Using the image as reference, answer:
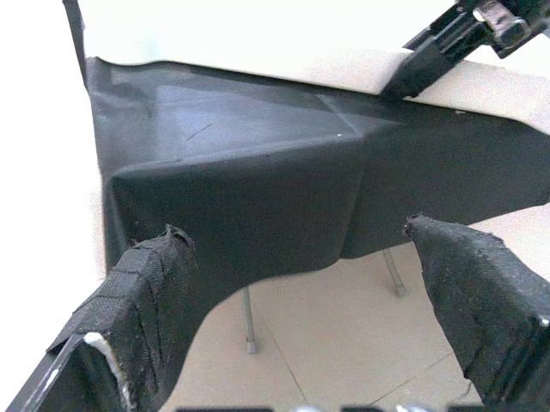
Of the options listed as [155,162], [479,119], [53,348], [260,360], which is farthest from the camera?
[260,360]

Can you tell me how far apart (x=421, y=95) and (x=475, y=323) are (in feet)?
0.786

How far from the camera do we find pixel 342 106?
10.57 inches

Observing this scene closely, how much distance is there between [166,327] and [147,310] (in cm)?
1.1

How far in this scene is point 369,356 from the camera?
819mm

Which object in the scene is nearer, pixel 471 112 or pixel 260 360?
pixel 471 112

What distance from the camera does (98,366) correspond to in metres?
0.060

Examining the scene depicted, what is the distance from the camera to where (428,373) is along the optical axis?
81.2 cm

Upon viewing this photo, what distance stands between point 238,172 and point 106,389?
0.544 feet

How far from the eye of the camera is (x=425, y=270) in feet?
0.312

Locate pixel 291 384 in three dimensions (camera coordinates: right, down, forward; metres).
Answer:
(0.035, 0.396, 0.756)

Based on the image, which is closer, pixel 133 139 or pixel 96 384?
pixel 96 384

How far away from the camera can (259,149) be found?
0.731ft

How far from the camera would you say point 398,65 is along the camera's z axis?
0.824ft

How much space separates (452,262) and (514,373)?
0.026 metres

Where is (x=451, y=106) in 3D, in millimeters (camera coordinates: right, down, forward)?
(143, -81, 278)

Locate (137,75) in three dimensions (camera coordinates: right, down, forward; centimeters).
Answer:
(-10.4, -9.9, 25.9)

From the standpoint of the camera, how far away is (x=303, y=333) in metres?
0.836

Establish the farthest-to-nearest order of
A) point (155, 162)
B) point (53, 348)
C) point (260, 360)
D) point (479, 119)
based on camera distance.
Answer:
point (260, 360), point (479, 119), point (155, 162), point (53, 348)

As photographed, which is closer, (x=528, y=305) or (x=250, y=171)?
(x=528, y=305)

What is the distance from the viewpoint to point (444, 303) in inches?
3.35

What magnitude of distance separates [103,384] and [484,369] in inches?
2.96

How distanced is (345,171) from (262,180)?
0.223ft
